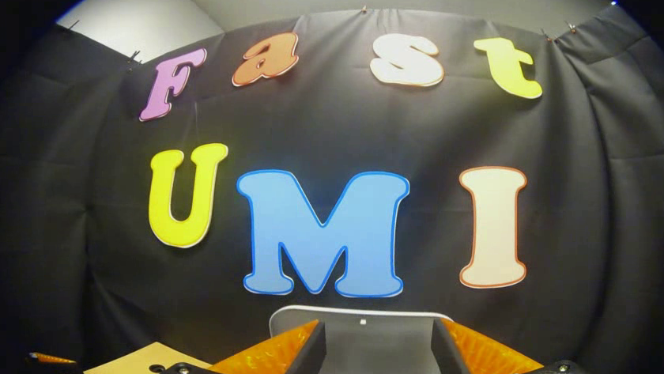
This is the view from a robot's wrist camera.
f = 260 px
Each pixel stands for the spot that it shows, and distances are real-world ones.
Prompt: I'm wondering how far pixel [424, 55] is from pixel [198, 119].
Response: 641mm.

Prompt: I'd like to know which is nearer the camera: pixel [198, 119] or pixel [381, 171].
Response: Pixel [381, 171].

Prompt: What is the direct line distance between pixel [381, 171] and pixel [255, 217]?
Response: 288mm.

Prompt: What distance is pixel [483, 134] from the camera at?
Response: 486mm.

